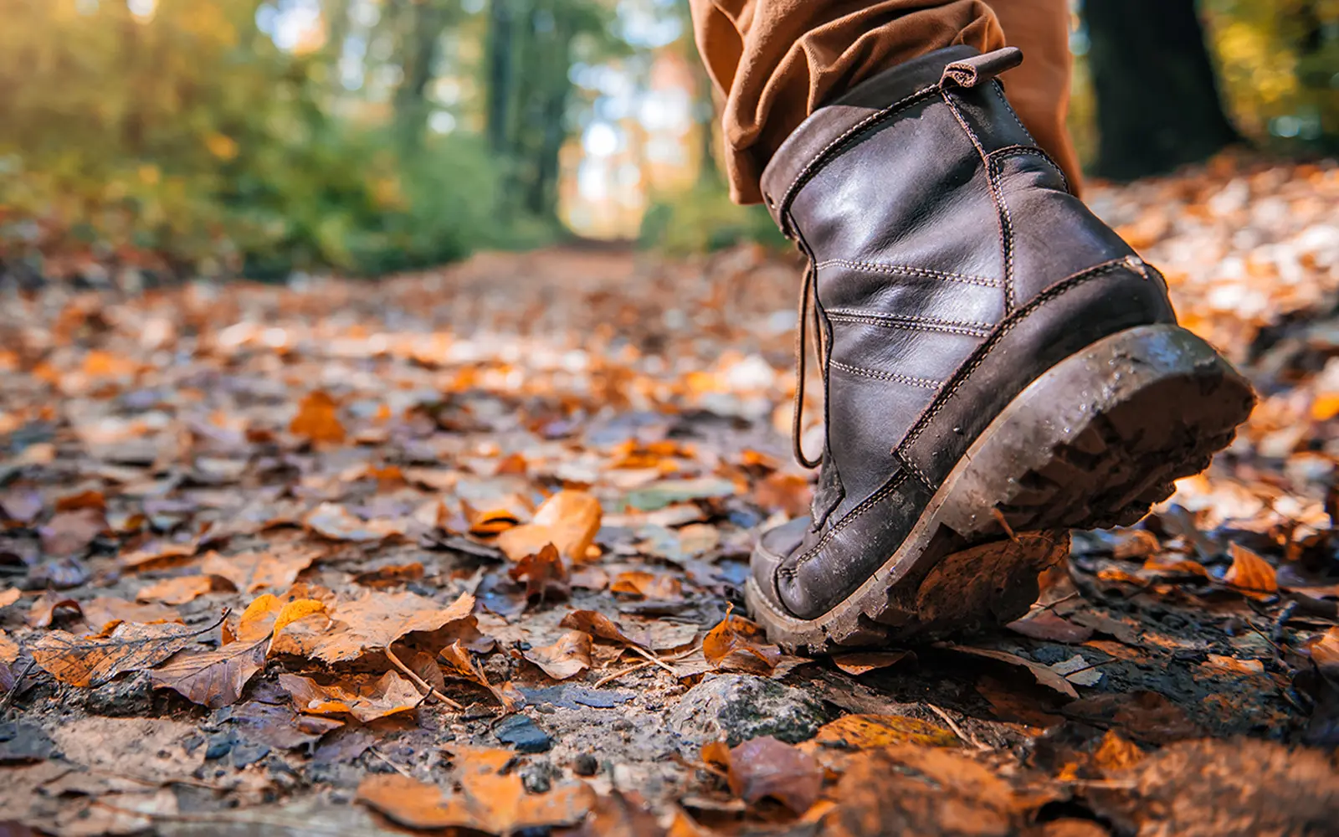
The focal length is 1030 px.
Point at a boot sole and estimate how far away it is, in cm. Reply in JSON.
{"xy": [1038, 490], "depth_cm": 38.1}
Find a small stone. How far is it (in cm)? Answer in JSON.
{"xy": [746, 711], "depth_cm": 40.9}
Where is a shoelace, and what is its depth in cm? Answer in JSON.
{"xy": [801, 362], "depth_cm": 51.5}
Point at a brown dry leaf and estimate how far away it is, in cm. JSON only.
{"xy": [371, 626], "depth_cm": 46.9}
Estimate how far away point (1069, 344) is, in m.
0.384
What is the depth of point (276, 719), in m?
0.407
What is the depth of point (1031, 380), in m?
0.389
